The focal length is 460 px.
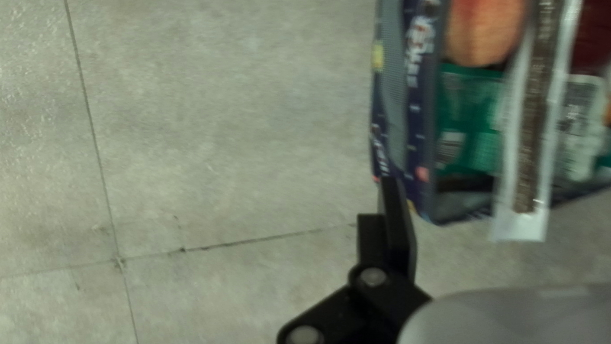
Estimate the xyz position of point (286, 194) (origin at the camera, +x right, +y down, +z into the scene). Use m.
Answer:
(-0.013, 0.016, 0.333)

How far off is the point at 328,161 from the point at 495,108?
4.65 inches

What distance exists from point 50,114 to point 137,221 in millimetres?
83

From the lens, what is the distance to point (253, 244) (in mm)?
340

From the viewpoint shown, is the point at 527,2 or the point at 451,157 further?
the point at 451,157

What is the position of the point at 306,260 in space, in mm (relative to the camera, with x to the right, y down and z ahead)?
(1, 69, 358)

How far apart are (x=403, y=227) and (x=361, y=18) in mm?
216

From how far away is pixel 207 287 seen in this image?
0.343m

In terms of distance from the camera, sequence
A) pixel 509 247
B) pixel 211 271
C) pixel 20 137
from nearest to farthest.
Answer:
pixel 20 137 → pixel 211 271 → pixel 509 247

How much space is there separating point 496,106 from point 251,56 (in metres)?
0.154

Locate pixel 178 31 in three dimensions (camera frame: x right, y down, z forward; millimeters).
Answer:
(-73, -82, 277)

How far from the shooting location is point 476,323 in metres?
0.075

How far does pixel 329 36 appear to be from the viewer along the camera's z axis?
301 mm

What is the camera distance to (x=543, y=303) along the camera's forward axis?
0.253 ft

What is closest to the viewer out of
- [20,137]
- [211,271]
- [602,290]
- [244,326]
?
[602,290]

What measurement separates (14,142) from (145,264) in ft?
0.358

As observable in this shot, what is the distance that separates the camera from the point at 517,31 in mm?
250

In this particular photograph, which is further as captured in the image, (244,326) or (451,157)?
(244,326)

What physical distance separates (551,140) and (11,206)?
12.69 inches

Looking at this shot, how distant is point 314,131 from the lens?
32.2cm

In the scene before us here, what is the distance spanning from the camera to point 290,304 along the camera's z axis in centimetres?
37.0

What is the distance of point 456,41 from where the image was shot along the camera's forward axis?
0.816ft
